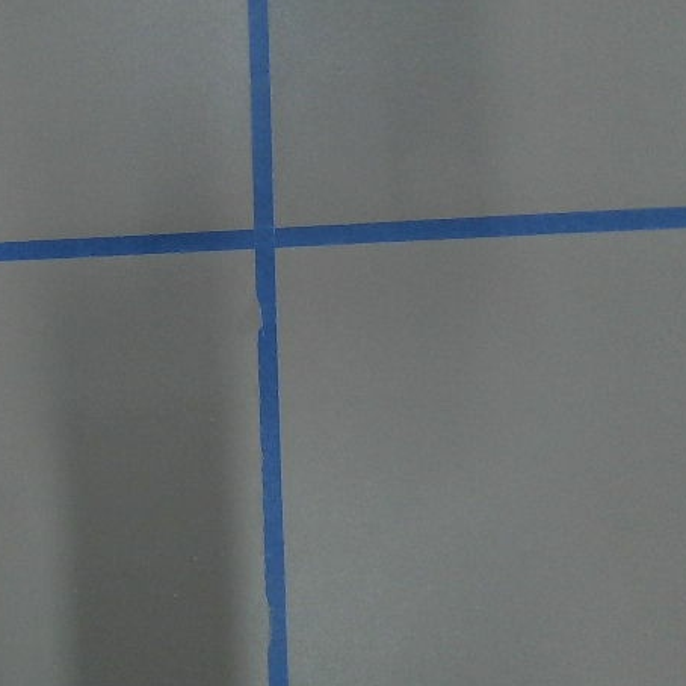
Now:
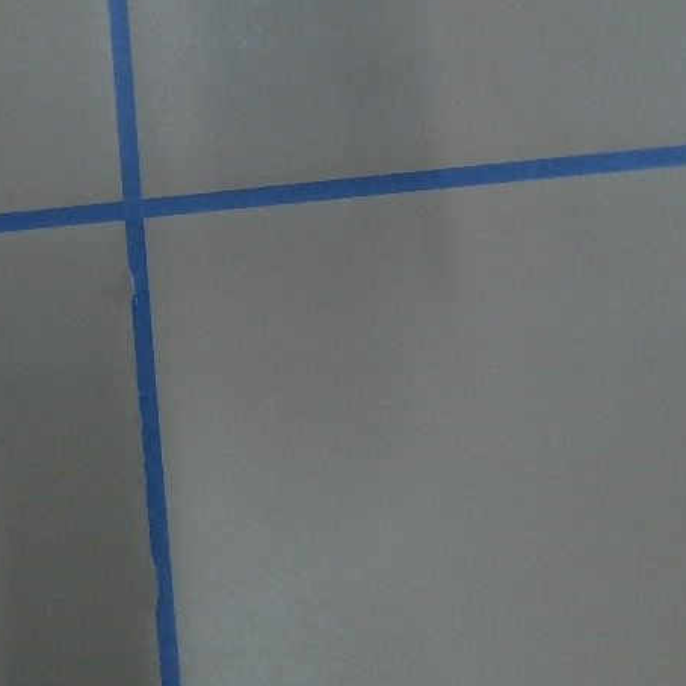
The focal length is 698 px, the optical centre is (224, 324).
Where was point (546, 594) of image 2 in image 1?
[680, 666]
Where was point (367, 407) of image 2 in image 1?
[501, 458]
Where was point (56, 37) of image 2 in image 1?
[193, 55]
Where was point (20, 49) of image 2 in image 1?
[155, 66]
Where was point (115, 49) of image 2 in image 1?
[254, 69]
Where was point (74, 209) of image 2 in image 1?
[204, 235]
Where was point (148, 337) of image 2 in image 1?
[273, 371]
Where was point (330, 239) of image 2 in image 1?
[471, 280]
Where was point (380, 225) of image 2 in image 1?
[526, 268]
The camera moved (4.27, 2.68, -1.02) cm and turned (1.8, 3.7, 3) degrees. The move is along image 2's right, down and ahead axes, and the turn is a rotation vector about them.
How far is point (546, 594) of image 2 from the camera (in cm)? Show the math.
Match in image 1: (680, 666)
Lens distortion: small
Corrected for the turn = (680, 666) rotated by (-1.8, -3.7, -3) degrees = (642, 657)
Shift in x = 642 − 546 = 96 px
Pixels from centre = 642 − 224 = 418 px
Depth = (focal length × move right − pixels from centre × move ahead) / shift = (698 × 4.27 − 418 × (-1.02)) / 96 = (2980.46 − (-426.36)) / 96 = 3406.82 / 96 = 35.5 cm
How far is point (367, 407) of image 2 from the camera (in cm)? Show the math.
Match in image 1: (501, 458)
Lens distortion: small
Corrected for the turn = (501, 458) rotated by (-1.8, -3.7, -3) degrees = (459, 464)
Shift in x = 459 − 367 = 92 px
Pixels from centre = 459 − 224 = 235 px
Depth = (focal length × move right − pixels from centre × move ahead) / shift = (698 × 4.27 − 235 × (-1.02)) / 92 = (2980.46 − (-239.7)) / 92 = 3220.16 / 92 = 35.0 cm
